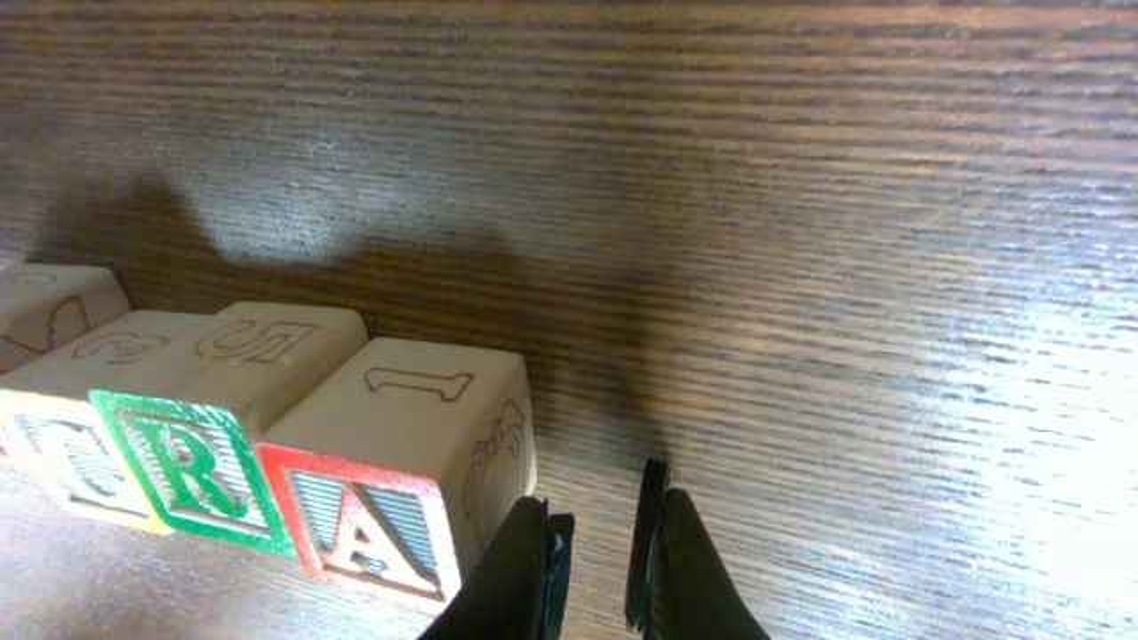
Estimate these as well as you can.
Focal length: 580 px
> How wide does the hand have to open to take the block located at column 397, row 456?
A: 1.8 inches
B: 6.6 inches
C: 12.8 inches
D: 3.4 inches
A
